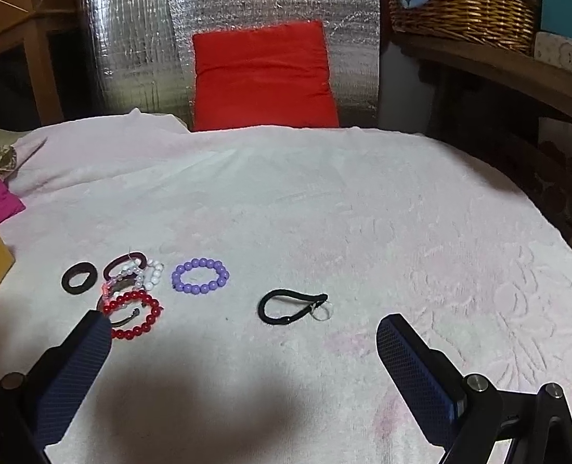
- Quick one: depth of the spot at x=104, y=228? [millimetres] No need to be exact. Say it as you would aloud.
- four hundred seven millimetres
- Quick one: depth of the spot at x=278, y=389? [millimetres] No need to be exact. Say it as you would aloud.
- two hundred twenty-eight millimetres
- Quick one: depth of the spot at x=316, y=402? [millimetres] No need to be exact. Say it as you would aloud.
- two hundred nineteen millimetres
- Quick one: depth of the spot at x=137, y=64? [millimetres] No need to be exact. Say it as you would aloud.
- eight hundred ninety-three millimetres
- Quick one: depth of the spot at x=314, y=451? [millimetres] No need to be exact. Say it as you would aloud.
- one hundred eighty-seven millimetres
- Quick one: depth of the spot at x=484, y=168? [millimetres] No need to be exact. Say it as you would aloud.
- five hundred seventy-four millimetres
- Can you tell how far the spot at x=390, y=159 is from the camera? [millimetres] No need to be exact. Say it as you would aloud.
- five hundred eighty-four millimetres
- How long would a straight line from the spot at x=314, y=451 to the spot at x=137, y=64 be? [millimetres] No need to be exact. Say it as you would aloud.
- one thousand one hundred forty millimetres
